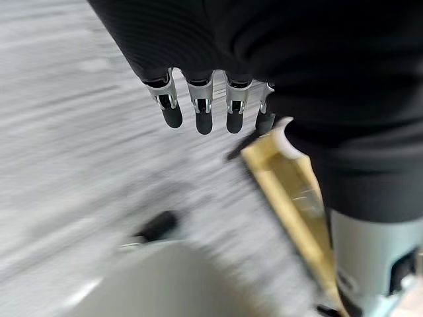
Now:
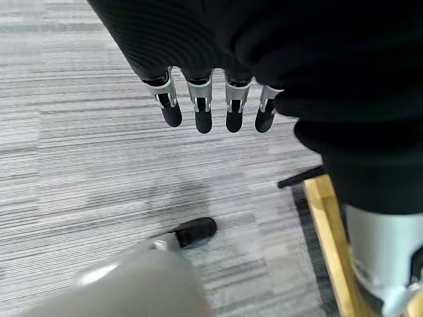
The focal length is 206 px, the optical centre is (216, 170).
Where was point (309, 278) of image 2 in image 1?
[272, 234]
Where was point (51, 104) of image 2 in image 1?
out of view
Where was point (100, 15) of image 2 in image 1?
on the gripper
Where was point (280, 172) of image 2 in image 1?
[225, 146]
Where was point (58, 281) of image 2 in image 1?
out of view
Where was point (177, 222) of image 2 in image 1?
[135, 223]
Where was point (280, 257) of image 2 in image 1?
[243, 224]
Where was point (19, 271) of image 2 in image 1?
out of view
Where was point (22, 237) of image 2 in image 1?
out of view
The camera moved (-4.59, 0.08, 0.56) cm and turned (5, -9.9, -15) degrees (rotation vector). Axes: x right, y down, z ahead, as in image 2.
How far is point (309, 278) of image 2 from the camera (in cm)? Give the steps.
Same point in image 1: (272, 234)
Lens distortion: small
Corrected for the turn = (272, 234) rotated by (-5, 9.9, 15) degrees = (292, 277)
Parallax in x = 292 − 309 = -17 px
Pixels from centre = 292 − 216 = 76 px
Depth = (focal length × move right − pixels from centre × move ahead) / parallax = (206 × (-4.59) − 76 × 0.56) / (-17) = (-945.54 − 42.56) / (-17) = -988.1 / (-17) = 58.1 cm
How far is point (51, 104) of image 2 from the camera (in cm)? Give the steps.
Same point in image 1: out of view, so can't triangulate
Depth by eye ≈ 55.5 cm
